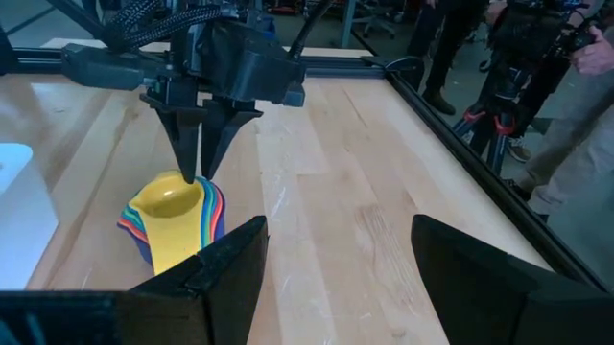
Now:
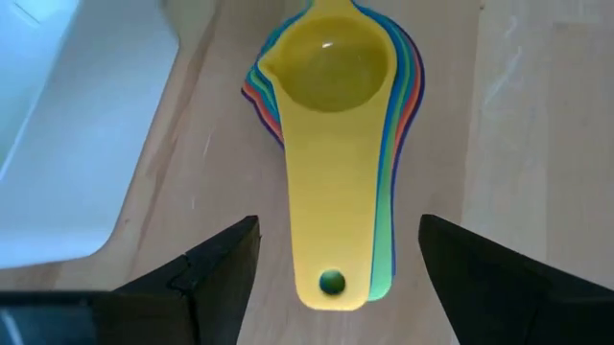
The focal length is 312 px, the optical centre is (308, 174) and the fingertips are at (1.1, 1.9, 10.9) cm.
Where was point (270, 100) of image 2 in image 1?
[137, 221]
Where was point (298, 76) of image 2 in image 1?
[153, 207]
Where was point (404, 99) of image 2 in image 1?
[212, 207]
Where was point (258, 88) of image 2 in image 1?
[130, 218]
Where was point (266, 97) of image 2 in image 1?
[135, 221]
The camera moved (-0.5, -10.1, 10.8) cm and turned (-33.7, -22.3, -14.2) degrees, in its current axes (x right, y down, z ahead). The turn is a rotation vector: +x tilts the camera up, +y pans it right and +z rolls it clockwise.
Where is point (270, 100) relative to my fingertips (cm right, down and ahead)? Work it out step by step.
Same point in image 1: (137, 221)
Lens distortion: small
Corrected for the turn = (137, 221) rotated by (33.7, 22.3, 14.2) degrees = (281, 3)
Disparity in y = 3 - 100 = -97 px
Pixels from centre = 3 - 174 = -171 px
Depth = (focal length × move down - pixels from centre × move ahead) / disparity = (312 × (-10.1) - (-171) × 10.8) / (-97) = (-3151.2 - (-1846.8)) / (-97) = -1304.4 / (-97) = 13.4 cm
Right of the camera = (x - centre x) × depth / focal length = (270 - 308) × 13.4 / 312 = -1.6 cm
Down from the camera = (y - centre y) × depth / focal length = (100 - 174) × 13.4 / 312 = -3.2 cm
From the fingertips = (right, down, depth) - fingertips = (-1.6, -3.2, 13.4) - (1.1, 1.9, 10.9) = (-2.7, -5.1, 2.5) cm
Between the fingers? no
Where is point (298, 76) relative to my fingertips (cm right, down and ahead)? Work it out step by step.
Same point in image 1: (153, 207)
Lens distortion: small
Corrected for the turn = (153, 207) rotated by (33.7, 22.3, 14.2) degrees = (297, -10)
Disparity in y = -10 - 76 = -86 px
Pixels from centre = -10 - 174 = -184 px
Depth = (focal length × move down - pixels from centre × move ahead) / disparity = (312 × (-10.1) - (-184) × 10.8) / (-86) = (-3151.2 - (-1987.2)) / (-86) = -1164 / (-86) = 13.5 cm
Right of the camera = (x - centre x) × depth / focal length = (298 - 308) × 13.5 / 312 = -0.4 cm
Down from the camera = (y - centre y) × depth / focal length = (76 - 174) × 13.5 / 312 = -4.2 cm
From the fingertips = (right, down, depth) - fingertips = (-0.4, -4.2, 13.5) - (1.1, 1.9, 10.9) = (-1.5, -6.1, 2.6) cm
Between the fingers? no
